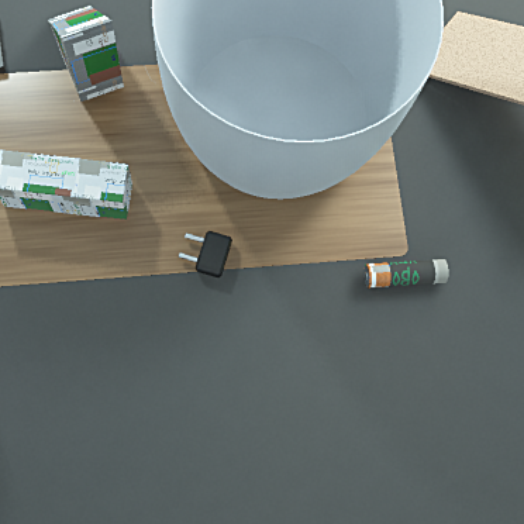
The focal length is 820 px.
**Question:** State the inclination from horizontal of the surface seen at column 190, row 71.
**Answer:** 71°

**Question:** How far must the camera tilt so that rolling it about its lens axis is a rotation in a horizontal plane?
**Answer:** 17°

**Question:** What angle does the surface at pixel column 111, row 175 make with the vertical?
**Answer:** 90°

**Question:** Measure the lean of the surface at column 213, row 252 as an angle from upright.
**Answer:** 90°

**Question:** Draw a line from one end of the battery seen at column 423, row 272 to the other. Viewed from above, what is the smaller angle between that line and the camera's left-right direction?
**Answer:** 5°

